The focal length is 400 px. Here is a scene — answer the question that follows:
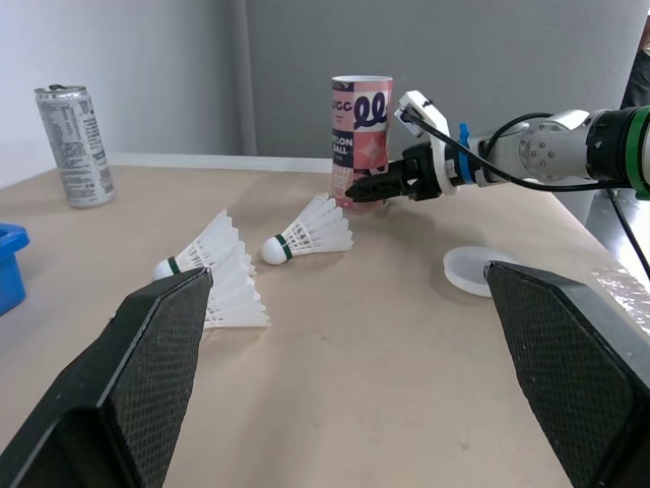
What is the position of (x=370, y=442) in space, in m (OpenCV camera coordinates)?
(0.022, 0.102, 0.202)

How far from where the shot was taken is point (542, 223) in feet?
1.459

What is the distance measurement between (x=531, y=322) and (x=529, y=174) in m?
0.334

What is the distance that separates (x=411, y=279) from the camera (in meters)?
0.344

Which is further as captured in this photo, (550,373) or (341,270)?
(341,270)

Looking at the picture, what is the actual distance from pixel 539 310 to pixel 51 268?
0.408 meters

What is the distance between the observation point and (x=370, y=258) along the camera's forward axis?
376 millimetres

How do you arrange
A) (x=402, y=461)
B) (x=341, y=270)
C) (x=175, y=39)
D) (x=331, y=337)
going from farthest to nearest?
(x=175, y=39), (x=341, y=270), (x=331, y=337), (x=402, y=461)

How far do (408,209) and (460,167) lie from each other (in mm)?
90

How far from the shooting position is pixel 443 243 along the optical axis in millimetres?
402

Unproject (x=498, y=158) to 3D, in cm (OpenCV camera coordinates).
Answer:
(16.6, -8.2, 38.7)

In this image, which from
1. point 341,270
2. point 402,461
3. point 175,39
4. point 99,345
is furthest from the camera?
point 175,39

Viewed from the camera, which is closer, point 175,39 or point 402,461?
point 402,461

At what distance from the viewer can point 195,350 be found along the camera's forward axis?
3.47 inches

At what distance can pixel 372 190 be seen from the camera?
1.495ft

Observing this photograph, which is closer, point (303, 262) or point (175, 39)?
point (303, 262)

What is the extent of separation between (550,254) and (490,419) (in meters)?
0.225

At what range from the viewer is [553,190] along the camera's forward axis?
13.83 inches

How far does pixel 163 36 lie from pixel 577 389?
1.023 meters

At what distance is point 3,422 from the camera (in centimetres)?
21.5

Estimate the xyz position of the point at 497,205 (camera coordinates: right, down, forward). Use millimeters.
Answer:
(210, -45, 492)

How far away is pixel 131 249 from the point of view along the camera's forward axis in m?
0.394

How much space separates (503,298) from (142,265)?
1.131 feet
